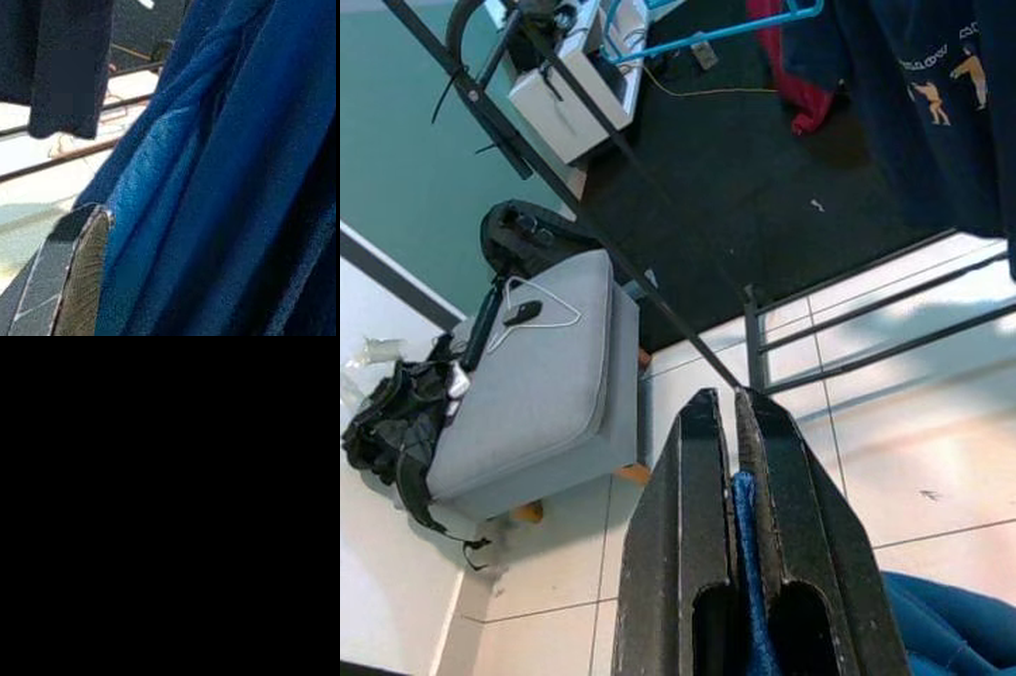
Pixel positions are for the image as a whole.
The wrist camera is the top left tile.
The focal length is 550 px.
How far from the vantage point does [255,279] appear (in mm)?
108

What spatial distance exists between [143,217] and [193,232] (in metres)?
0.011

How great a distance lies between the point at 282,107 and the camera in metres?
0.107

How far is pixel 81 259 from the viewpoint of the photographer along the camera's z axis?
9.2 centimetres

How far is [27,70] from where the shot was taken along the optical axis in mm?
747

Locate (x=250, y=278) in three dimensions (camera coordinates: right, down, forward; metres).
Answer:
(0.016, 0.021, 0.106)

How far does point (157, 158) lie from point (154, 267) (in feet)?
0.076

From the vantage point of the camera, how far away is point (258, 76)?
0.105 meters

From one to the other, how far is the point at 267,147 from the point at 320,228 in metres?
0.019

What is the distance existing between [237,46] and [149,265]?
1.98 inches

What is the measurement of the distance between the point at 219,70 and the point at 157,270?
0.045 m

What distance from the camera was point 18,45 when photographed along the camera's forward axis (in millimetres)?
723

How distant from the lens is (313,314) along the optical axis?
0.111 metres

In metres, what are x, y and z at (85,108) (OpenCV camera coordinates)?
(-0.113, -0.083, 0.755)

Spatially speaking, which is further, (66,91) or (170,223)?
(66,91)

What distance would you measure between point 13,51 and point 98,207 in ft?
2.196

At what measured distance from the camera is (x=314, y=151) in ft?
0.333

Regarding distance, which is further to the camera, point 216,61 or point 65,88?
point 65,88

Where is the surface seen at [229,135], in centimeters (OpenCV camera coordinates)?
(1.3, -0.7, 11.2)

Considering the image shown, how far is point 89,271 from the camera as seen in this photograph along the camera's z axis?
0.097 meters

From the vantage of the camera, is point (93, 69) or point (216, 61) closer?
point (216, 61)
